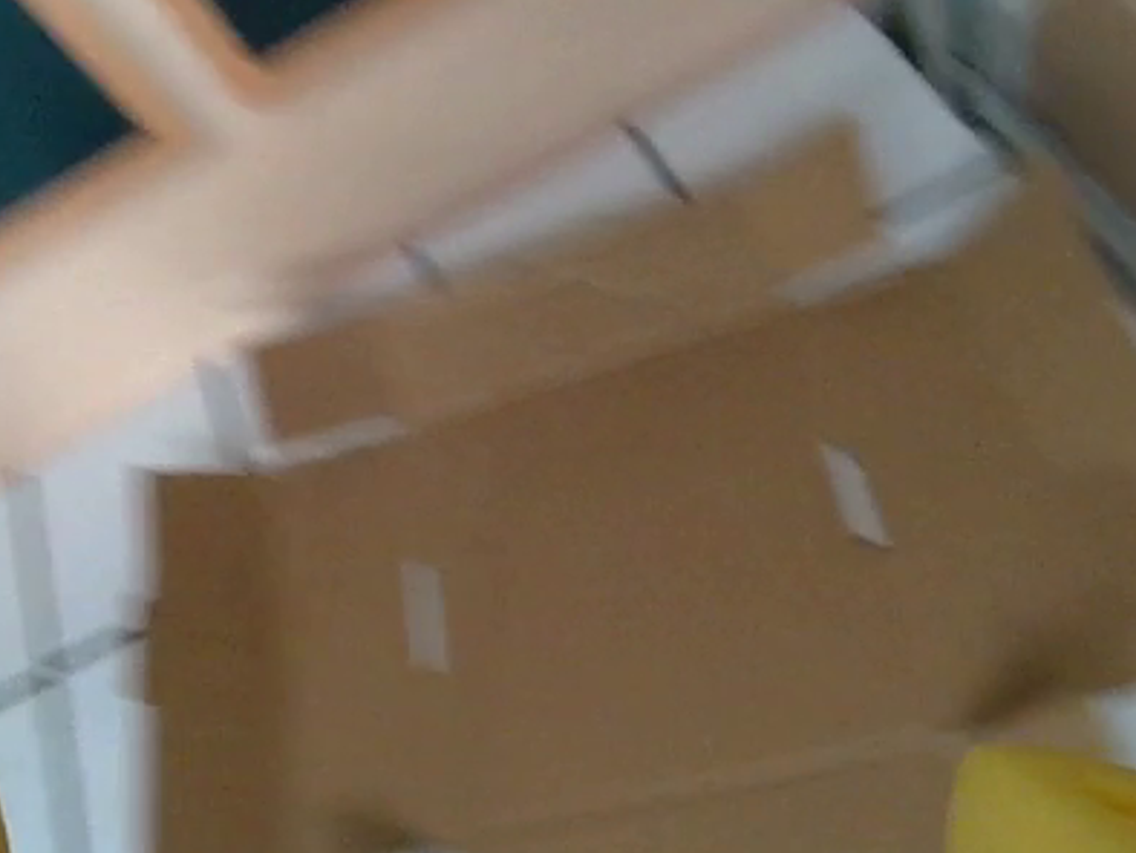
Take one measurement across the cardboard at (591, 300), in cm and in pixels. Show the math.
Physical size ≈ 23.5 cm
Opposite edges: (271, 426), (867, 193)
Size in the image = √((867 − 271)² + (426 − 193)²) = 640 px
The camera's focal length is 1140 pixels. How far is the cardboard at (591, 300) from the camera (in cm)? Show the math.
Depth = focal length × physical size / size in the image = 1140 × 23.5 / 640 = 41.9 cm
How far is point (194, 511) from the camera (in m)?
0.422
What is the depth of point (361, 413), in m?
0.437
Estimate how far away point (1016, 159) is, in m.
0.386
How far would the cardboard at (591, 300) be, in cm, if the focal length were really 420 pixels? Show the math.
Depth = focal length × physical size / size in the image = 420 × 23.5 / 640 = 15.4 cm
